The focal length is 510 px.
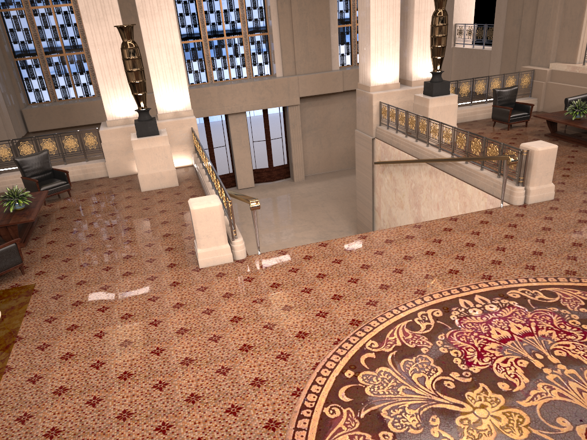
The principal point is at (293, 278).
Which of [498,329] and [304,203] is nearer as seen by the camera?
[498,329]

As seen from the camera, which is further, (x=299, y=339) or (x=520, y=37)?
(x=520, y=37)

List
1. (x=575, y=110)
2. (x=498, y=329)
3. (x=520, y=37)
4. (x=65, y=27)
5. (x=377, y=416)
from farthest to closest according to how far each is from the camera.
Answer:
(x=65, y=27) → (x=520, y=37) → (x=575, y=110) → (x=498, y=329) → (x=377, y=416)

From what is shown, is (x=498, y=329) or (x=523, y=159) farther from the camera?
(x=523, y=159)

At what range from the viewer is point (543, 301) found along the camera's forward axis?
519 cm

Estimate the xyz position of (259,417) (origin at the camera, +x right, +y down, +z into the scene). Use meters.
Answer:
(-0.27, 1.12, 4.04)

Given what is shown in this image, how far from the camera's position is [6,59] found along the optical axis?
14931 millimetres

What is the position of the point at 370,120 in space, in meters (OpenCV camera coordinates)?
(1.77, -3.66, 11.69)

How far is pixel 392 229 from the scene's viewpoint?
7.06m

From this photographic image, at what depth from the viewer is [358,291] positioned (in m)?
5.64

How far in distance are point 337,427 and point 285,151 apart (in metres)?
16.0

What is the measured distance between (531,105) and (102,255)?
9.61 m

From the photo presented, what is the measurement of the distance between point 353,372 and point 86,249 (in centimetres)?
471

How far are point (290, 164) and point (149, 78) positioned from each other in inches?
222

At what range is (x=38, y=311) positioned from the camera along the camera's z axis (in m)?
5.84

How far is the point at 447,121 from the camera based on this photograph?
10595 millimetres

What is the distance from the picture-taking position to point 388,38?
437 inches

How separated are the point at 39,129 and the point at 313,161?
9.39 metres

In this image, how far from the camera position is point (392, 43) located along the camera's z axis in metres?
11.2

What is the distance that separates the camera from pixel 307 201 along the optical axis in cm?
1688

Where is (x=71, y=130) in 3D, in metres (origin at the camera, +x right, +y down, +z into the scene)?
(-7.27, -4.83, 16.52)

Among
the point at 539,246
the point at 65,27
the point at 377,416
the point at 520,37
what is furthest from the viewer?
the point at 65,27

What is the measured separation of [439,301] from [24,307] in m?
4.75
